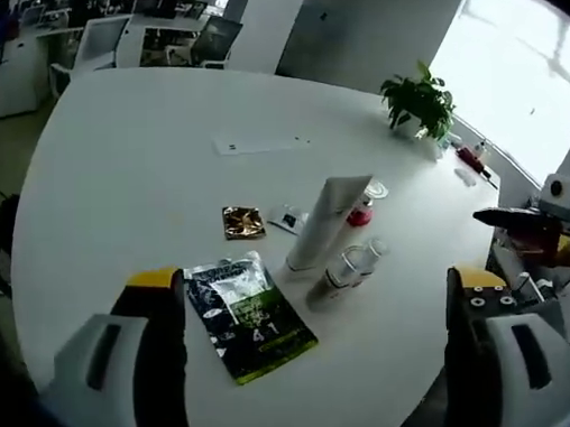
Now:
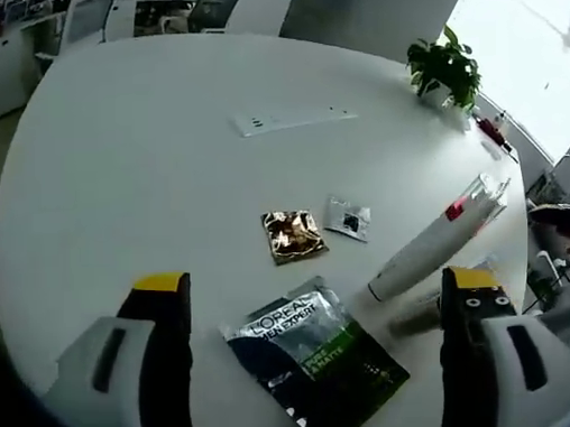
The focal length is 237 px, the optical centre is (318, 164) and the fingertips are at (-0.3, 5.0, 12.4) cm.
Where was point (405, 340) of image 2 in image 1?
[319, 313]
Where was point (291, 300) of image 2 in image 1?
[231, 262]
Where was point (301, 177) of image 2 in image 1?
[258, 187]
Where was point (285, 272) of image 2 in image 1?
[231, 245]
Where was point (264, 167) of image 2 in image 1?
[231, 178]
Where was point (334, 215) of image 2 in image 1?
[277, 214]
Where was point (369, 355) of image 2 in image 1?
[283, 314]
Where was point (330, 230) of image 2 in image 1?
[272, 223]
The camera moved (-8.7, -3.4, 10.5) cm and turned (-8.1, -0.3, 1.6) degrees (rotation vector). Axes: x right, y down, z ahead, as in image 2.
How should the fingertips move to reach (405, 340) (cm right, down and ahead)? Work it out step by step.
Match in image 1: (319, 313)
Lens distortion: too large to triangulate
Depth ~ 19.4 cm
Right of the camera ~ 9.5 cm
Down from the camera ~ 19.3 cm
From the fingertips = (right, down, depth) - fingertips = (9.5, 19.3, 19.4) - (-0.3, 5.0, 12.4) = (9.8, 14.3, 7.0) cm
Is that point where the fingertips would close? no
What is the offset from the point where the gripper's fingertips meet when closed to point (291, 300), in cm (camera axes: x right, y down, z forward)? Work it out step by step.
Match in image 1: (231, 262)
Lens distortion: noticeable, but triangulation still works here
With the camera's turn undone = (231, 262) rotated by (8.1, 0.3, -1.6) degrees = (239, 227)
Disparity in y = 227 - 300 = -73 px
Pixels from centre = 227 - 164 = 63 px
Depth = (focal length * move down - pixels from centre * move ahead) / disparity = (237 * (-3.4) - 63 * 10.5) / (-73) = (-805.8 - 661.5) / (-73) = -1467.3 / (-73) = 20.1 cm
Right of the camera ~ -2.7 cm
Down from the camera ~ 13.2 cm
From the fingertips = (right, down, depth) - fingertips = (-2.7, 13.2, 20.1) - (-0.3, 5.0, 12.4) = (-2.4, 8.2, 7.7) cm
Is that point where the fingertips would close? no
